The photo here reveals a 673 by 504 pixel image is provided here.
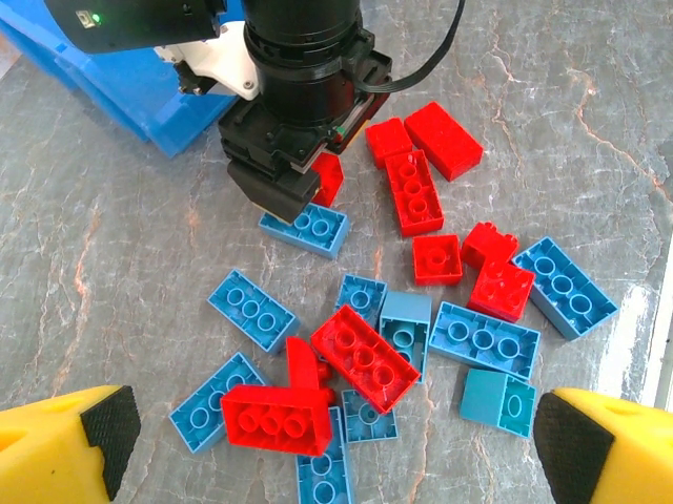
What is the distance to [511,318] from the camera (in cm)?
25.6

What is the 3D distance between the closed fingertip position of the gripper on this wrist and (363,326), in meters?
0.168

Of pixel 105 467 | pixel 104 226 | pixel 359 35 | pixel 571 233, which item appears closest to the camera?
pixel 105 467

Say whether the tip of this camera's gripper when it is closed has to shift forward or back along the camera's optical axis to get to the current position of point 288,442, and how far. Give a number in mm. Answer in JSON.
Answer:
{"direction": "forward", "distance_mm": 145}

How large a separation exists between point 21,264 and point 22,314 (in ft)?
0.169

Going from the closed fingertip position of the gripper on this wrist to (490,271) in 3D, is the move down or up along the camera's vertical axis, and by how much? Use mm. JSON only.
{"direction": "up", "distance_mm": 23}

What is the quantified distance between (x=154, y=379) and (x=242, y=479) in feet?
0.332

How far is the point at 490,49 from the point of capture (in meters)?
0.383

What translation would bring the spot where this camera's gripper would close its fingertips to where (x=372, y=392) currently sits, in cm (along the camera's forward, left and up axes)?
(15.2, -2.3, -4.8)

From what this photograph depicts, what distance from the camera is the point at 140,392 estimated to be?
0.312 m

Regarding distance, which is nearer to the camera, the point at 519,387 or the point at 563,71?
the point at 519,387

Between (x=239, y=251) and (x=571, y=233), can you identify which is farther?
(x=239, y=251)

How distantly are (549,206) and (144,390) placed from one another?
0.339m

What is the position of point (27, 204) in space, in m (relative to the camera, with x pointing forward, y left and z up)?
(0.408, 0.302, 0.049)

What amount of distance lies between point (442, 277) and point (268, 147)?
14.5 centimetres

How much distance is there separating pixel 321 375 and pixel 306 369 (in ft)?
0.037

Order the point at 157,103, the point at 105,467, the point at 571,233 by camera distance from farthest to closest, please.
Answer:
the point at 157,103 > the point at 571,233 > the point at 105,467

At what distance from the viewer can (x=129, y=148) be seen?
0.412 metres

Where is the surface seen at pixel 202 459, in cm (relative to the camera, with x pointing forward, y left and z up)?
(28.6, 9.0, -14.4)

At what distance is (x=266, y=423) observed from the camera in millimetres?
238

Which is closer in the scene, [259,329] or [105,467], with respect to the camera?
[105,467]

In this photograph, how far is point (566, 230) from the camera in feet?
1.002

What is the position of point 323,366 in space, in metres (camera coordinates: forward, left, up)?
(0.269, 0.005, -0.074)

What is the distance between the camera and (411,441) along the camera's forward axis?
268 millimetres

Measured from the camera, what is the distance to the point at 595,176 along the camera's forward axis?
31.8 centimetres

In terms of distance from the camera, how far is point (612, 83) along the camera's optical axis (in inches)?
13.67

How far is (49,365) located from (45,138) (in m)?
0.253
